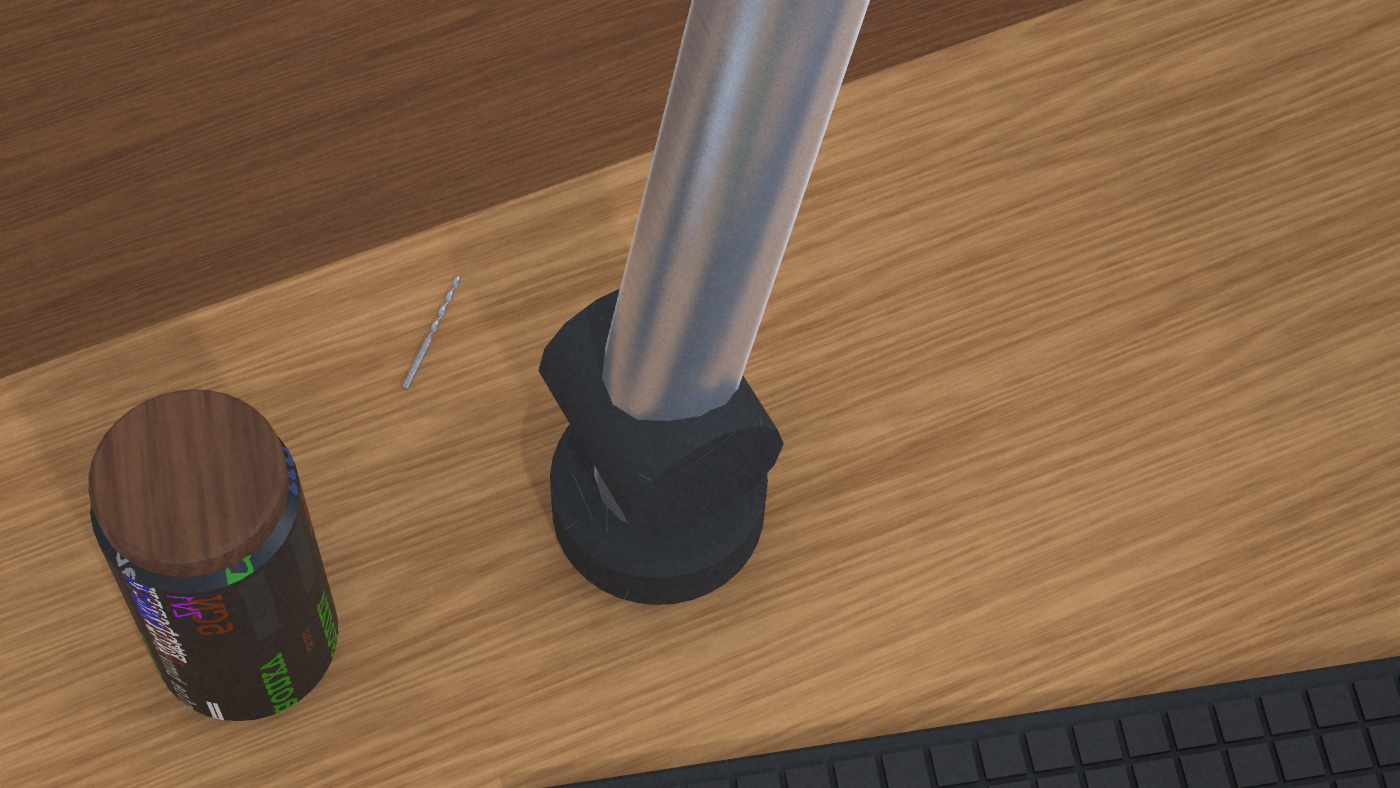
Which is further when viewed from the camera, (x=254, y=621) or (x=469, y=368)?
(x=469, y=368)

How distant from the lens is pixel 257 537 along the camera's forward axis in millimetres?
819

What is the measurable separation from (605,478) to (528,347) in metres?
0.148

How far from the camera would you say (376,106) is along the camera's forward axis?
220.5cm

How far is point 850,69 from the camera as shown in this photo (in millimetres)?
2237

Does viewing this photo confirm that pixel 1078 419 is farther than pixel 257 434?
Yes

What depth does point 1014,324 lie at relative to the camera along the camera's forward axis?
103.4 cm

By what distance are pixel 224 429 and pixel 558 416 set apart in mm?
204

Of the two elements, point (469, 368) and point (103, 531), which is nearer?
point (103, 531)

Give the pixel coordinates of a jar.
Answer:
(214,553)

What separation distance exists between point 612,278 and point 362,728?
22.9 centimetres

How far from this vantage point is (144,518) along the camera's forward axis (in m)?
0.815

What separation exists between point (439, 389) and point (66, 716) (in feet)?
0.666

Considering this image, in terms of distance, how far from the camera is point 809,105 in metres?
0.727

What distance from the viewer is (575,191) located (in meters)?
1.061

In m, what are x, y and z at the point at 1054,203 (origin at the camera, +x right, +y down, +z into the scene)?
(0.158, -0.085, 1.064)

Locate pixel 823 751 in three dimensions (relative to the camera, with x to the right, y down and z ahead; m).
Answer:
(0.048, 0.138, 0.923)

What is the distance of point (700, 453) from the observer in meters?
0.868
